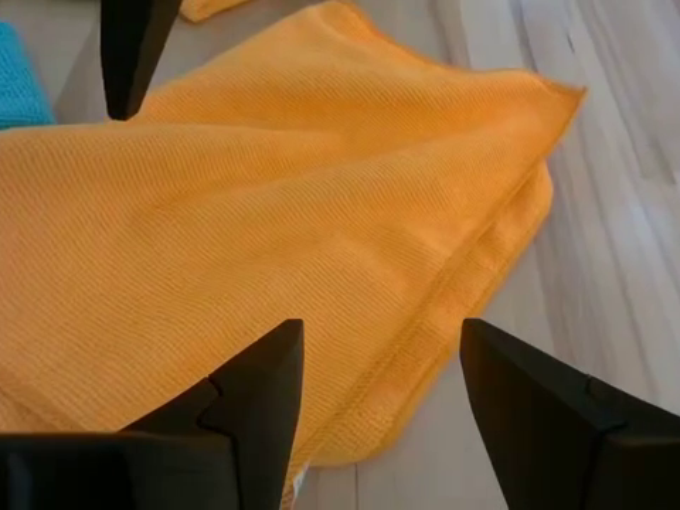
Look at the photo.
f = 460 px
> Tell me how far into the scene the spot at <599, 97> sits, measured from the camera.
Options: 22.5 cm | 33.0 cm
33.0 cm
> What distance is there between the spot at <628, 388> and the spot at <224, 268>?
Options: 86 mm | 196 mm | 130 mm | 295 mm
196 mm
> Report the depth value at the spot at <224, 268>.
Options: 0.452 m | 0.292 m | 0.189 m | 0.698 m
0.189 m
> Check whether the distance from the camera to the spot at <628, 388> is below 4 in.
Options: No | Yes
No
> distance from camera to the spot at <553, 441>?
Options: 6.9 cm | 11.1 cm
6.9 cm
